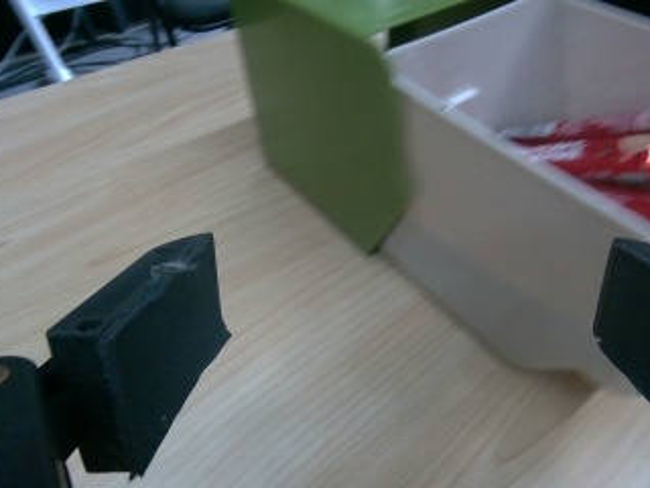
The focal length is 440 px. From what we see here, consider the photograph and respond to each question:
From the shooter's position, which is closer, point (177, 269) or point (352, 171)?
point (177, 269)

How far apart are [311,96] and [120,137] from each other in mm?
212

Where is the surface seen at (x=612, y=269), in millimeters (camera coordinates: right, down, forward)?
(56, 5, 80)

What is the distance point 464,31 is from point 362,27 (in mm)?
61

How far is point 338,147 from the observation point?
22.5cm

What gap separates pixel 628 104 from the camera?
0.22 meters

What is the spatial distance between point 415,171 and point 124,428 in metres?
0.15

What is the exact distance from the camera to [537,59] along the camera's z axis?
0.24 m

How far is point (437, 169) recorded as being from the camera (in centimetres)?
17.3

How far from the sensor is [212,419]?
20.8 cm

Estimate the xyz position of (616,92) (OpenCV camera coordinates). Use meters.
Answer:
(0.155, -0.081, 0.220)

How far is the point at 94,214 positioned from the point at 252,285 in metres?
0.13

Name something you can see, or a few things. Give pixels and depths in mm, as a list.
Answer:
- green sleeve (330, 112): 215 mm

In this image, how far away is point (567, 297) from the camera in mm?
148

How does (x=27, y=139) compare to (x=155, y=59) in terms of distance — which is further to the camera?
(x=155, y=59)

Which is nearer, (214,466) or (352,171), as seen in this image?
(214,466)

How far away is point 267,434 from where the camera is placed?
0.656ft

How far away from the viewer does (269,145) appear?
0.988ft
